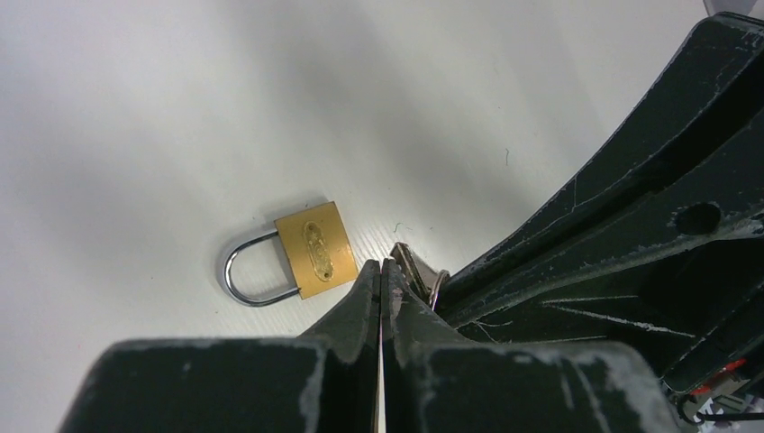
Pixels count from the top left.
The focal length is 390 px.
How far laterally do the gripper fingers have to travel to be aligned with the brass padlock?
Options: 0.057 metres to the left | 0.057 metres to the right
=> 0.057 metres to the left
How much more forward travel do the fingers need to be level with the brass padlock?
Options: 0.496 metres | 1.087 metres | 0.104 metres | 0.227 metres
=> 0.104 metres
